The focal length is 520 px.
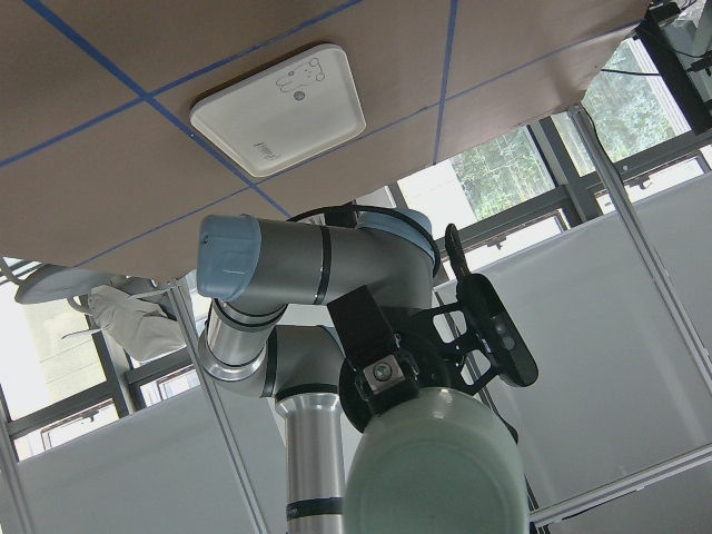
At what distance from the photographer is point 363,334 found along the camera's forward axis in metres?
0.32

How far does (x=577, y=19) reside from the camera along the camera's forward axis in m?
0.86

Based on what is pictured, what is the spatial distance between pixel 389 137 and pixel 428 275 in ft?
2.00

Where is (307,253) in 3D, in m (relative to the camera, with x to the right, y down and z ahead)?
(-0.044, -0.015, 0.468)

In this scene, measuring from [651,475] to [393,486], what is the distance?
1328mm

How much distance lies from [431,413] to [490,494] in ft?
0.16

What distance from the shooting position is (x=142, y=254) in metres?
1.15

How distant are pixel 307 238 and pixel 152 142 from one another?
1.212 feet

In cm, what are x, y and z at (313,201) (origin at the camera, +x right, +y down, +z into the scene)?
(-10.5, -16.5, 126.4)

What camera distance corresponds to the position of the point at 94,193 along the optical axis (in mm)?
790

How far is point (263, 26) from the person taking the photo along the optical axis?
57.4cm

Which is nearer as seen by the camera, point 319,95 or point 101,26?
point 101,26

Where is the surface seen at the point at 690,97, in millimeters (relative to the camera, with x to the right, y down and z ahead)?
(680, -350, 1046)

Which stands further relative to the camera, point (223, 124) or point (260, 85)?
point (223, 124)

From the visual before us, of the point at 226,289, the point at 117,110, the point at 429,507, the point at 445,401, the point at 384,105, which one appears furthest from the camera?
the point at 384,105

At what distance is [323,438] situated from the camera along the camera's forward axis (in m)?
0.73

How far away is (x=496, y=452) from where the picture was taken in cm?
26.4

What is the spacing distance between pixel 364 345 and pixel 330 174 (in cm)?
84.1

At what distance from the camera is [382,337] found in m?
0.32

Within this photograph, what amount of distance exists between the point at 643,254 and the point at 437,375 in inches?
43.40

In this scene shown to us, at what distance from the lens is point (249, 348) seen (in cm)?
61.6

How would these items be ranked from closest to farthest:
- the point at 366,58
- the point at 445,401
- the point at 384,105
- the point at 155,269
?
the point at 445,401 → the point at 366,58 → the point at 384,105 → the point at 155,269

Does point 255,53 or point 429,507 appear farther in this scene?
point 255,53
